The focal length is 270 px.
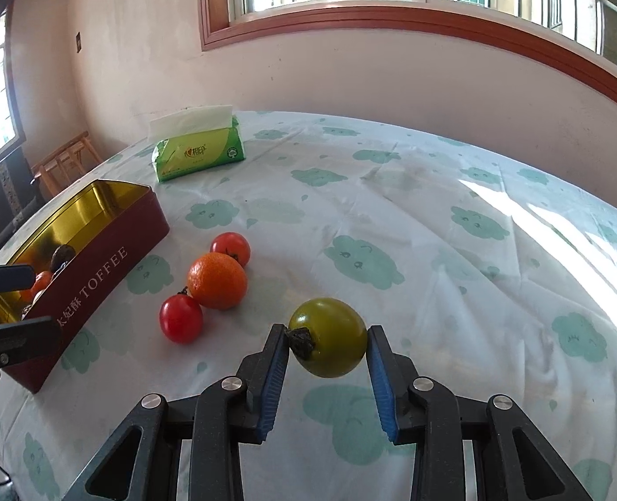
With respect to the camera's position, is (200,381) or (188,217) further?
(188,217)

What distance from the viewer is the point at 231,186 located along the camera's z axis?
1.025 feet

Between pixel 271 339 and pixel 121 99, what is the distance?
2014mm

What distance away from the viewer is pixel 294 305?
18.2cm

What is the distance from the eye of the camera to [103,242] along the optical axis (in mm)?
186

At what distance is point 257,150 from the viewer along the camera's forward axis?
39.8 centimetres

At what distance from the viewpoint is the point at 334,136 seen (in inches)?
16.67

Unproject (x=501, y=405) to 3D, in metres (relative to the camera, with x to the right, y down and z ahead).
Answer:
(0.058, 0.047, 0.057)

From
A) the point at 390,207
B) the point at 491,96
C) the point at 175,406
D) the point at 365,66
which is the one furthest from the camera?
the point at 365,66

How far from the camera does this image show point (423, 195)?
0.274 metres

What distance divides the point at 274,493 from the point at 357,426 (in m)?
0.057

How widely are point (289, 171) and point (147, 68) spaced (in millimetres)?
1373

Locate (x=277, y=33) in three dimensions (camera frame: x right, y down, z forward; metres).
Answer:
(-0.107, -0.665, 0.637)

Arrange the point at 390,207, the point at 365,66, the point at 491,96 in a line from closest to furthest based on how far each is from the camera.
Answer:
the point at 390,207
the point at 491,96
the point at 365,66

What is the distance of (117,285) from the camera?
0.678 ft

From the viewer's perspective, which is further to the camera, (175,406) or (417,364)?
(417,364)

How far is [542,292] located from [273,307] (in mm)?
218

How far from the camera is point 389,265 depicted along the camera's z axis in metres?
0.202

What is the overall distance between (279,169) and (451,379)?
29.9 centimetres

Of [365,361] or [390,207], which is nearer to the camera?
[365,361]

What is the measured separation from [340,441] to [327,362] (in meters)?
0.054

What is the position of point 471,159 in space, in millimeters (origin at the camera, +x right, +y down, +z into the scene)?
(253, -148, 357)

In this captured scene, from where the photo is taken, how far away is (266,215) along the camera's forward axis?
0.261 m
